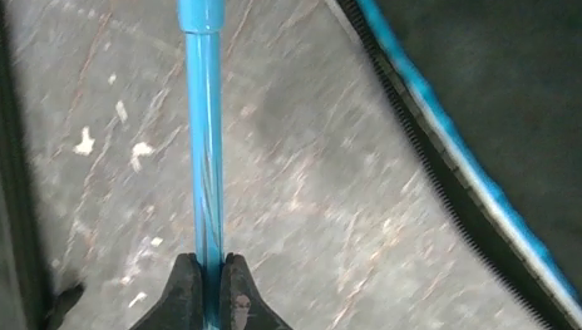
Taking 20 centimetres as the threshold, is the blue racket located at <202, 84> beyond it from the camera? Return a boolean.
false
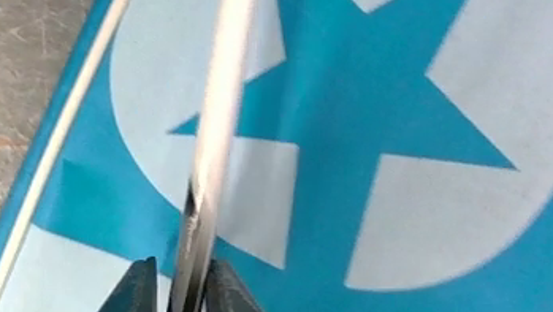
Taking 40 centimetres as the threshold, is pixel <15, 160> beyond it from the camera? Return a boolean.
false
